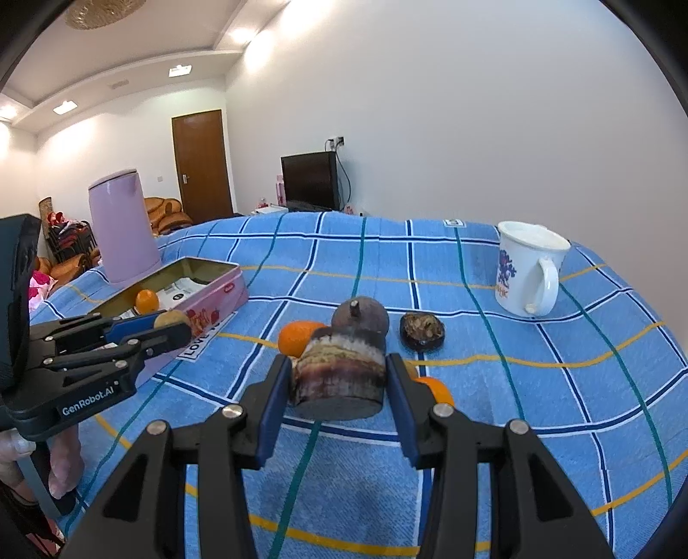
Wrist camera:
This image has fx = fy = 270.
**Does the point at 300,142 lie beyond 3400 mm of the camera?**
no

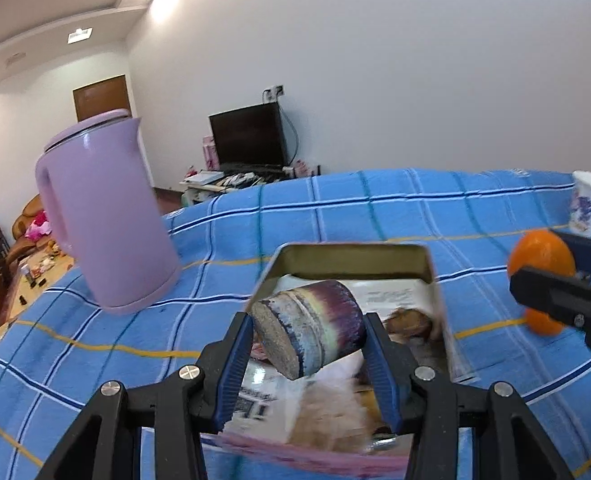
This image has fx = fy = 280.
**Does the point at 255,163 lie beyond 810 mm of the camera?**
yes

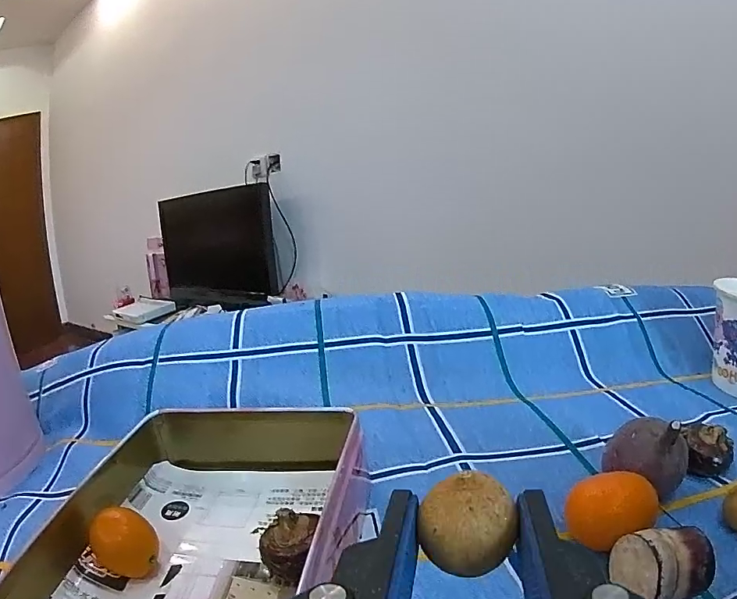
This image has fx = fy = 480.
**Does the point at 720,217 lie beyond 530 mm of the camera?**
yes

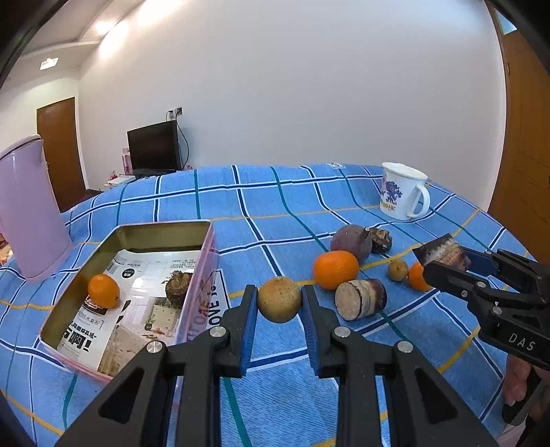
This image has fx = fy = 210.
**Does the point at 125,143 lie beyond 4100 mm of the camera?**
no

